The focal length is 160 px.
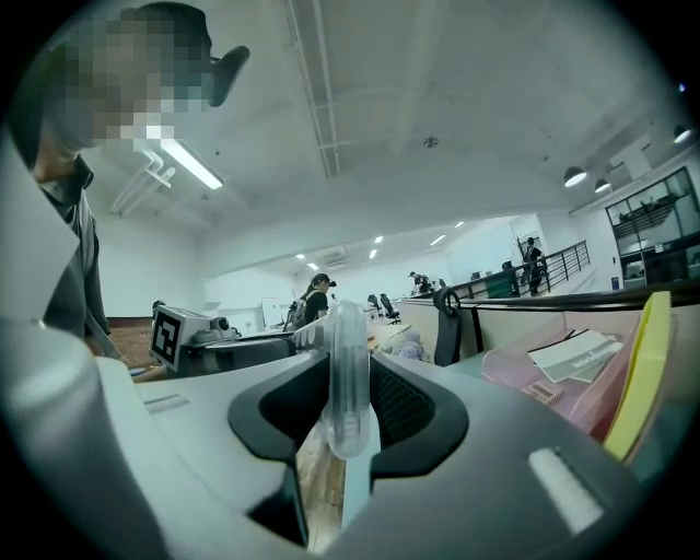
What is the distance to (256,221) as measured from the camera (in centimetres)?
273.0

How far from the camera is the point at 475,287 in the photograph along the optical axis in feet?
8.672

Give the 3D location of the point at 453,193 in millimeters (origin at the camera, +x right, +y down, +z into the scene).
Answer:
(1916, -1508, 2641)

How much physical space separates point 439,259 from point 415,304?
436.9 cm

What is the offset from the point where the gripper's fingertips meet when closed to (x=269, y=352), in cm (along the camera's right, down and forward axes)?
(-7.8, 3.0, 4.5)

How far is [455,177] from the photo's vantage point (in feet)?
8.631

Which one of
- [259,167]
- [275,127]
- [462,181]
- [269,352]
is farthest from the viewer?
[462,181]

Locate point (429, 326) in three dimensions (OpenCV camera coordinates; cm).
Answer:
(73.2, 50.5, 143.0)

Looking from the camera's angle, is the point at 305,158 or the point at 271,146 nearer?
the point at 271,146

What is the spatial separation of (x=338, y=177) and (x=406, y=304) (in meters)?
2.424

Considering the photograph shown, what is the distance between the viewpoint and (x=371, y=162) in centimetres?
269.7

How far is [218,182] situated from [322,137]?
1.500 metres

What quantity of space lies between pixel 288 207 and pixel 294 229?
44.7 cm

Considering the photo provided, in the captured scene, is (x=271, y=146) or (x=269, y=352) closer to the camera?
(x=269, y=352)

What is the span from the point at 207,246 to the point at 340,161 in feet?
10.232

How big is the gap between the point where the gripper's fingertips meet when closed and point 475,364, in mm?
933

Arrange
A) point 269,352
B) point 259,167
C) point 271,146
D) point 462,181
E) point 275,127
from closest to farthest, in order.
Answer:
point 269,352, point 275,127, point 271,146, point 259,167, point 462,181

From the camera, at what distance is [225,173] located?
6.374 ft

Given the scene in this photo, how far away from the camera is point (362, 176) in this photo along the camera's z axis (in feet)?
8.855

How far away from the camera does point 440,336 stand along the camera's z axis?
1.051 meters

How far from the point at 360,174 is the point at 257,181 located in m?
1.803

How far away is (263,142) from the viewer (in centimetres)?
175.7

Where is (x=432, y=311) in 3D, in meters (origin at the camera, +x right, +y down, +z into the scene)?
(0.721, 0.341, 1.362)

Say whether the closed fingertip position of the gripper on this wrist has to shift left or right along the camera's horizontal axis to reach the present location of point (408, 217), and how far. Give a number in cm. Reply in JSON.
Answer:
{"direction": "right", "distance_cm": 98.4}

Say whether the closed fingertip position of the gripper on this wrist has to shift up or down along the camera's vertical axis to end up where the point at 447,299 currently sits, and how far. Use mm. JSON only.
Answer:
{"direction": "down", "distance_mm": 101}

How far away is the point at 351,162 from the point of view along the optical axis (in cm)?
267.6
